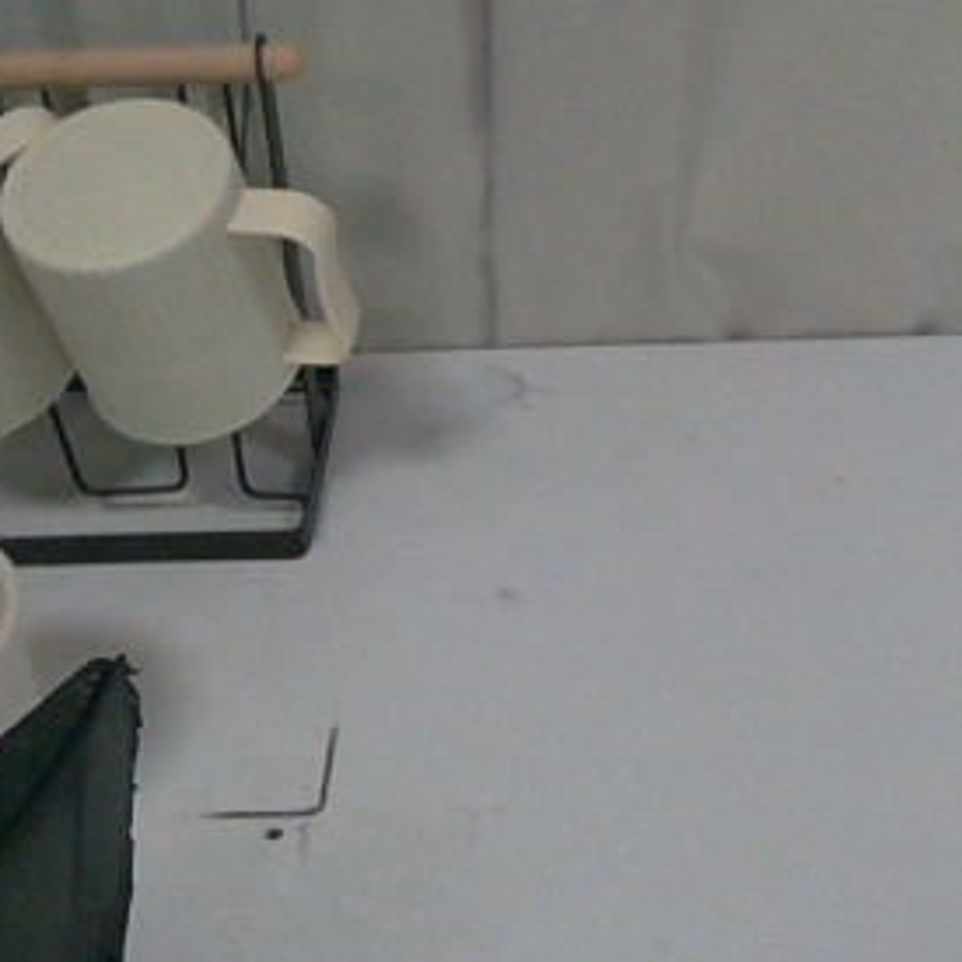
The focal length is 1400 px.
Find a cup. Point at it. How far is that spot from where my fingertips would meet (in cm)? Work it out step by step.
Where the fingertips would meet: at (646, 665), depth ≈ 10.0 cm
Cup: at (141, 239), depth ≈ 42.7 cm
Forward = object depth - fingertip depth = 42.7 - 10.0 = 32.7 cm
Right of the fingertips ≈ -12.9 cm
Down from the fingertips ≈ -5.7 cm
Distance = √(forward² + right² + down²) = √(32.7² + (-12.9)² + (-5.7)²) = 35.6 cm
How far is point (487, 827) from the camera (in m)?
0.417
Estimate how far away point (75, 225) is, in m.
0.431
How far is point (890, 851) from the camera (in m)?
0.405
